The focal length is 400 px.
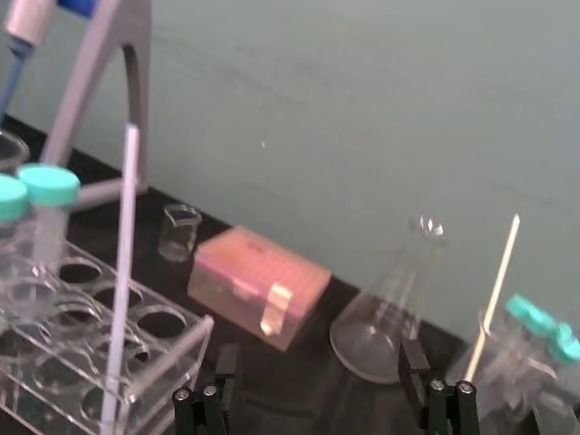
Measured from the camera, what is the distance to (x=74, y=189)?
256 mm

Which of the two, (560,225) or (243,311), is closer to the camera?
(243,311)

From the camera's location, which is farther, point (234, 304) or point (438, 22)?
point (438, 22)

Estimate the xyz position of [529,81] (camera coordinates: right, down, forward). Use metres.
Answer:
(0.371, -0.211, 0.601)

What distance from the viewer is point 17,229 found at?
0.231 meters

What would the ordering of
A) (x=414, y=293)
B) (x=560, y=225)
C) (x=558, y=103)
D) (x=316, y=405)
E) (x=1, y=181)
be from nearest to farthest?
(x=1, y=181)
(x=316, y=405)
(x=414, y=293)
(x=558, y=103)
(x=560, y=225)

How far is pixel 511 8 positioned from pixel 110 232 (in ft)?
2.118

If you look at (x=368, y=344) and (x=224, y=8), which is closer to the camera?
(x=368, y=344)

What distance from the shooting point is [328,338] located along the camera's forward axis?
0.401 m

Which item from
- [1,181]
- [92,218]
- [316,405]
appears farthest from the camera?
[92,218]

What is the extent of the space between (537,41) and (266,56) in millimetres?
446

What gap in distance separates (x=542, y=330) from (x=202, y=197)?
70.6 cm

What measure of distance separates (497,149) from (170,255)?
537mm

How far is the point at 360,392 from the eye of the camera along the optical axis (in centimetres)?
34.8

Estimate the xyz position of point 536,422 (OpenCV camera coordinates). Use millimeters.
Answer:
(242, 202, 382)

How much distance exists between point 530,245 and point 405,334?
426 millimetres

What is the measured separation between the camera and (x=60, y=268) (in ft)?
1.197

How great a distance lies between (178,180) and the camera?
891 mm

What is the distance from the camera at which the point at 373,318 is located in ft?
1.210

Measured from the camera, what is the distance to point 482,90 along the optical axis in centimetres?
62.6

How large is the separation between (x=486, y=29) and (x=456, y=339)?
470mm

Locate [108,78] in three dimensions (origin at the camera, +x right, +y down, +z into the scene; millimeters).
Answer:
(-402, -307, 874)

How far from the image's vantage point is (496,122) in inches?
24.86
